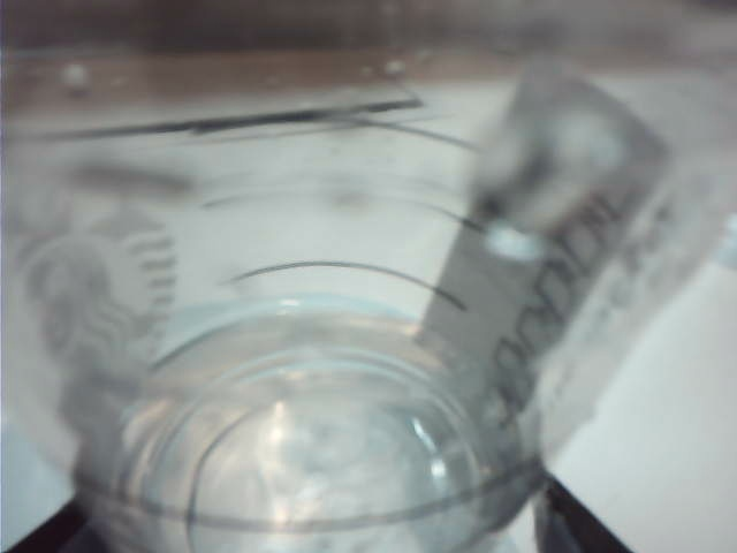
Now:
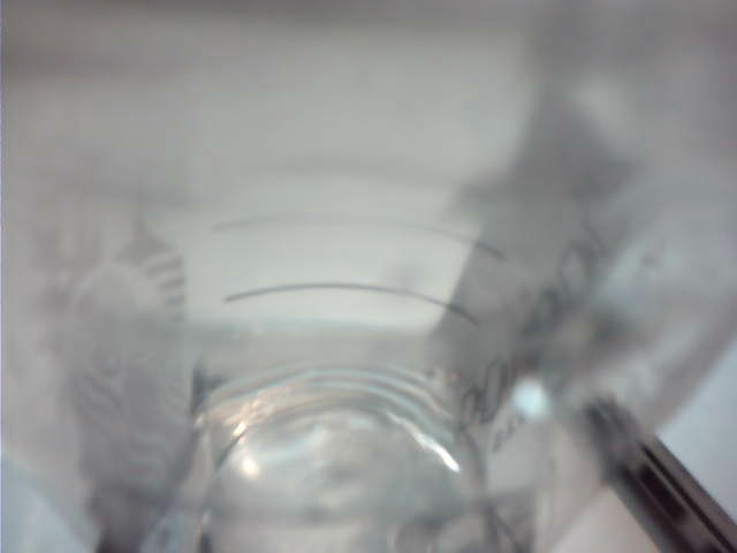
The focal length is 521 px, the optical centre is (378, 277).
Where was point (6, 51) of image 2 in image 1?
out of view
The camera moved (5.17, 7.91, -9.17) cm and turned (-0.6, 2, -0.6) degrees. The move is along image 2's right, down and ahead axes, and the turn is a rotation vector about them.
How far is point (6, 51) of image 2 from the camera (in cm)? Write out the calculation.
In image 1: out of view, so can't triangulate
Depth by eye ≈ 29.4 cm
